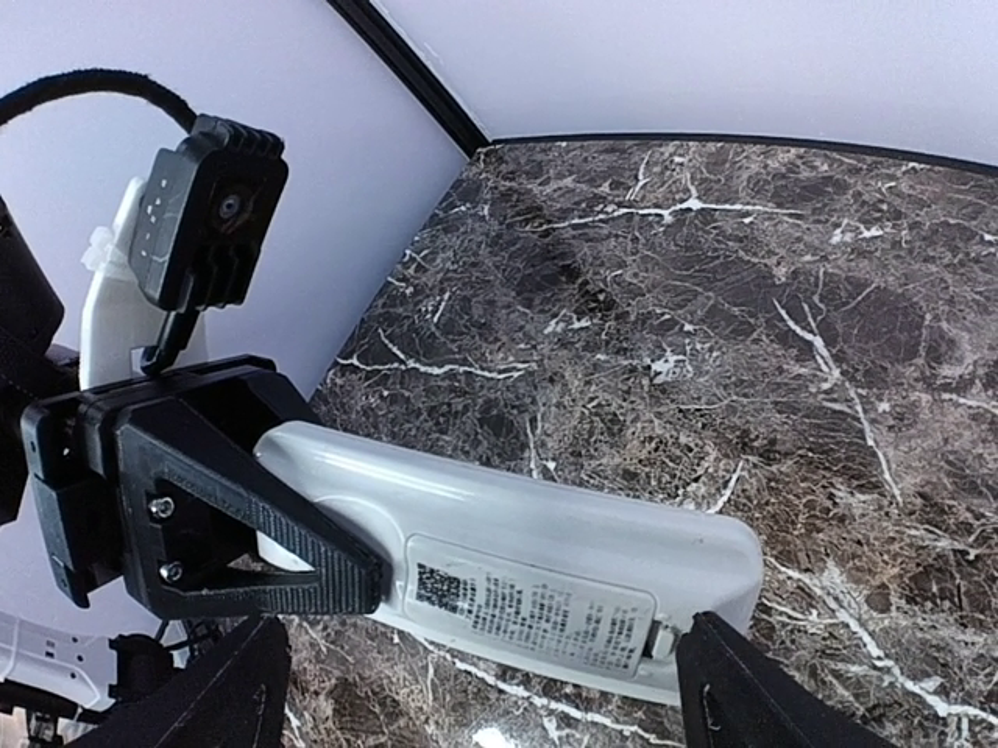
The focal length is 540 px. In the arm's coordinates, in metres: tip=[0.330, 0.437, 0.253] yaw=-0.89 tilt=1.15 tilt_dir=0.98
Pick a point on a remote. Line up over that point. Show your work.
Remote: pixel (546, 522)
Going straight down, the gripper lands at: (533, 653)
Error right in the image ≈ 0.010 m
Error up in the image ≈ 0.025 m
Image right, in the arm's axes = (cos(yaw), sin(yaw)) = (cos(-0.89), sin(-0.89)) = (0.629, -0.777)
Image up, in the arm's axes = (-sin(yaw), cos(yaw)) = (0.777, 0.629)
Move = error right * image right + error up * image up = 0.010 * (0.629, -0.777) + 0.025 * (0.777, 0.629) = (0.026, 0.008) m
New position = tip + move = (0.330, 0.437) + (0.026, 0.008) = (0.356, 0.445) m
Distance to move = sqrt(0.026^2 + 0.008^2) = 0.027 m
Lined up before the move (within 0.02 m)? 0.027 >= 0.02, so no
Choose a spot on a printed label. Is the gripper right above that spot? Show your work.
Printed label: pixel (530, 600)
Going straight down, the gripper lands at: (533, 653)
Error right in the image ≈ 0.003 m
Error up in the image ≈ 0.010 m
Image right, in the arm's axes = (cos(yaw), sin(yaw)) = (cos(-0.89), sin(-0.89)) = (0.629, -0.777)
Image up, in the arm's axes = (-sin(yaw), cos(yaw)) = (0.777, 0.629)
Move = error right * image right + error up * image up = 0.003 * (0.629, -0.777) + 0.010 * (0.777, 0.629) = (0.010, 0.004) m
New position = tip + move = (0.330, 0.437) + (0.010, 0.004) = (0.340, 0.441) m
Distance to move = sqrt(0.010^2 + 0.004^2) = 0.011 m
Lined up (within 0.02 m)? 0.011 < 0.02, so yes
